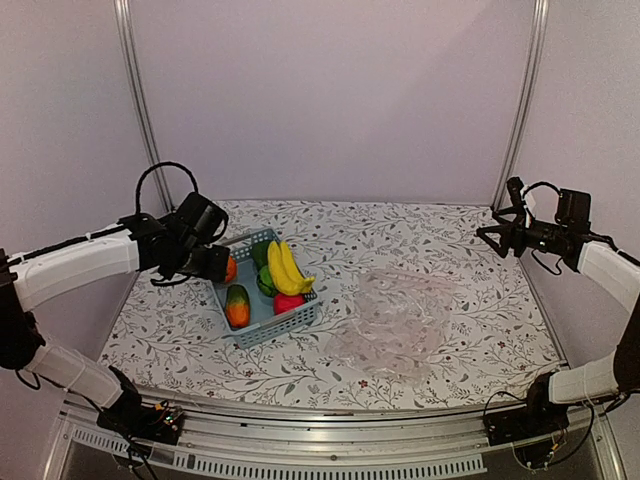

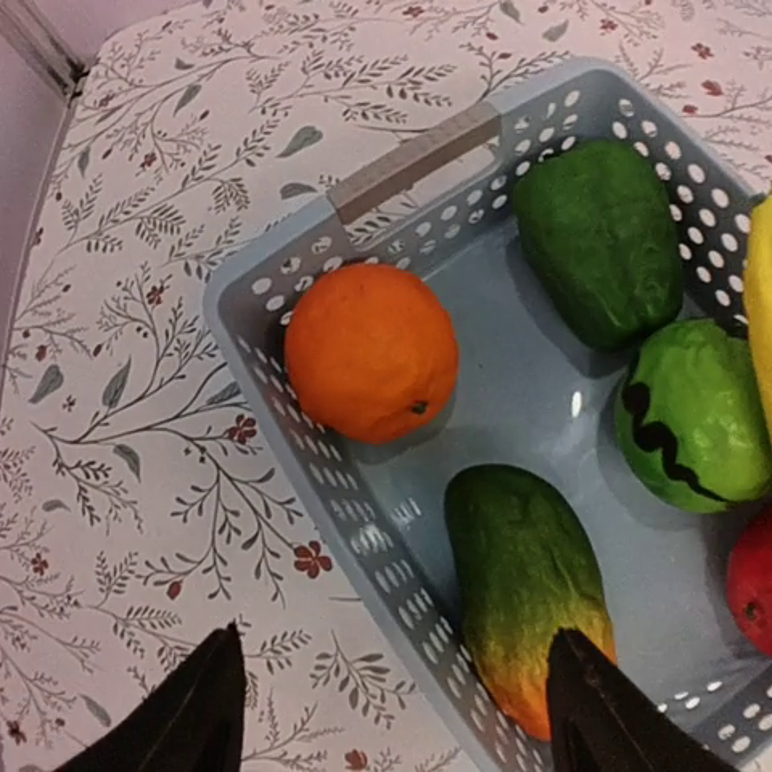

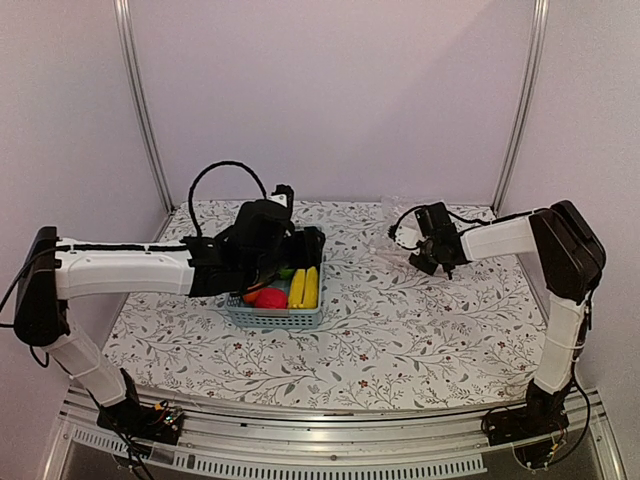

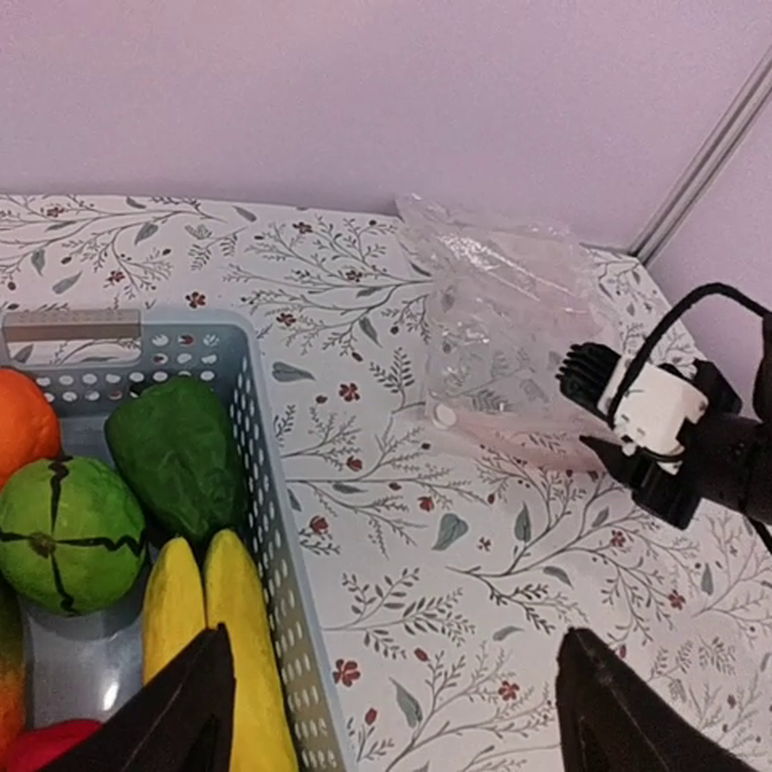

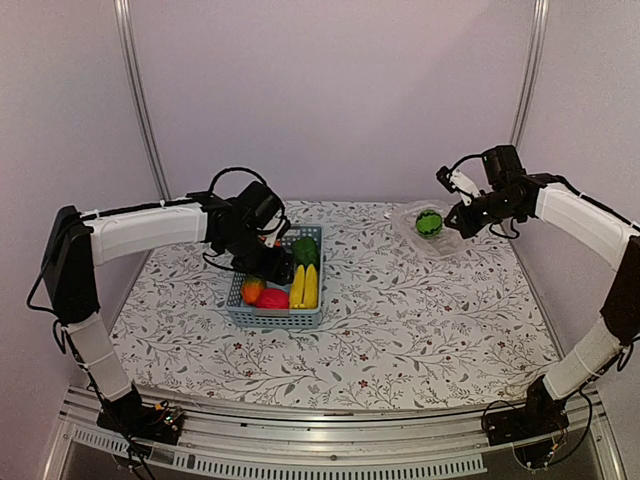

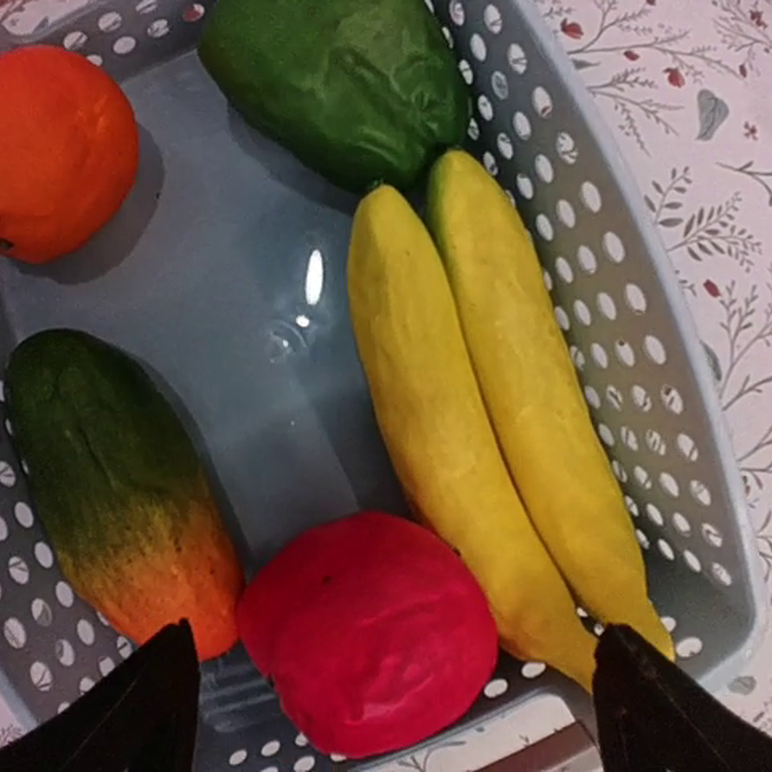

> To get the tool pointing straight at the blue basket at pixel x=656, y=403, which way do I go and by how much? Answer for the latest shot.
8 centimeters to the right; 2 centimeters up
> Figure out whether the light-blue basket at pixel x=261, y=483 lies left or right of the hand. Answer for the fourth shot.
left
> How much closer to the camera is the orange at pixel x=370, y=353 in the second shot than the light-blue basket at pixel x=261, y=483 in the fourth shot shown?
7 centimeters
